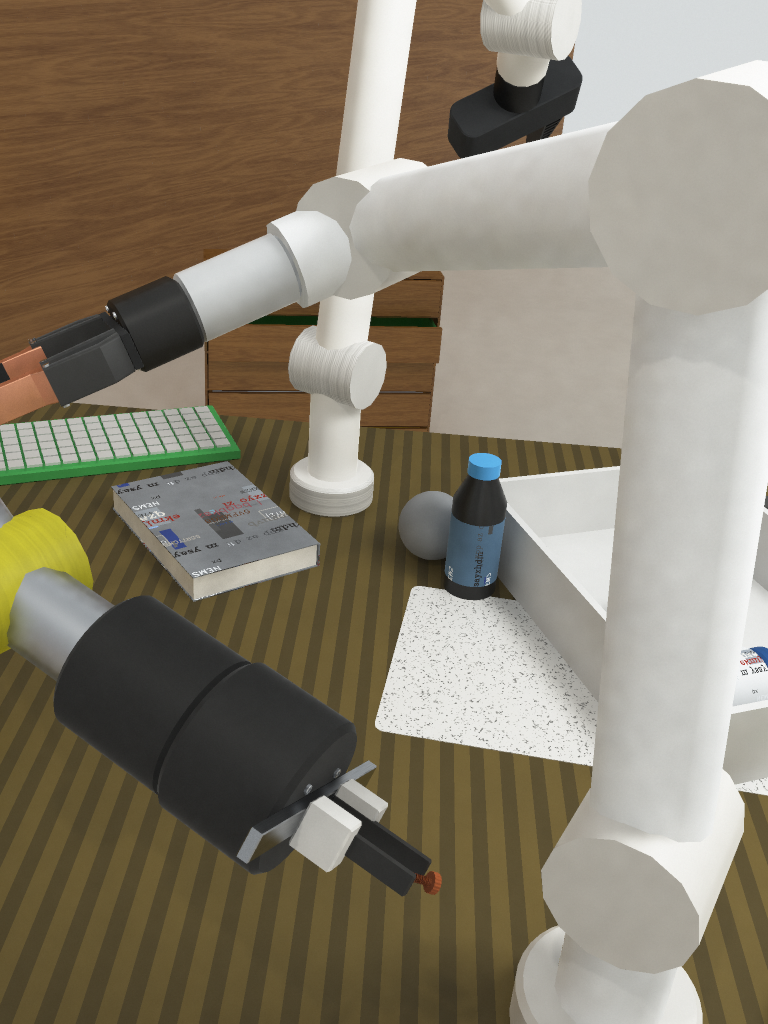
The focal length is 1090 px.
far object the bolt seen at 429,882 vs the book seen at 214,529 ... book
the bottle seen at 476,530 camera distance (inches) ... 39.2
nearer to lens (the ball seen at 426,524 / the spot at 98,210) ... ball seen at 426,524
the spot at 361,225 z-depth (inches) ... 27.7
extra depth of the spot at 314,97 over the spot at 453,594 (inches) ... 113.6
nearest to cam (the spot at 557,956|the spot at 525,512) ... spot at 557,956
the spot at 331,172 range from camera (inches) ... 163.1
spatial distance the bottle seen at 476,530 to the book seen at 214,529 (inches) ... 10.2
